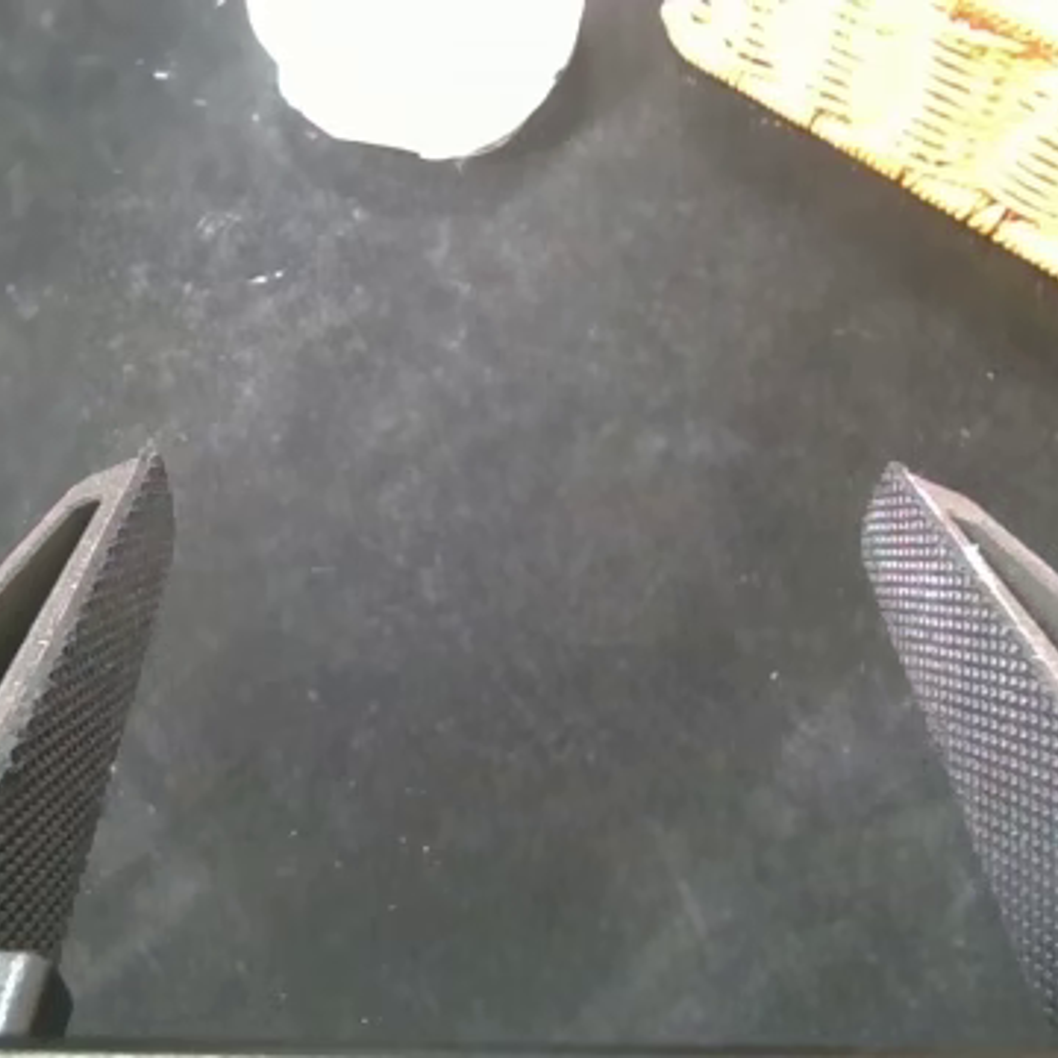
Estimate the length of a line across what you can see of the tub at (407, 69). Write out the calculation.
True size ≈ 9.6 cm
Edge pixels: (277, 80), (556, 80)
Size in pixels = 556 - 277 = 279 px
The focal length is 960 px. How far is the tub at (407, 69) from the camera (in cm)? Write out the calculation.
Distance = focal length × true size / size in pixels = 960 × 9.6 / 279 = 33.0 cm
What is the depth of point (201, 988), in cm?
23.0
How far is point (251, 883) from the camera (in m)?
0.237
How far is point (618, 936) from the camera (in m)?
0.220
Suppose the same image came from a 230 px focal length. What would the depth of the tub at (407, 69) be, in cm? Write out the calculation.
Distance = focal length × true size / size in pixels = 230 × 9.6 / 279 = 7.9 cm
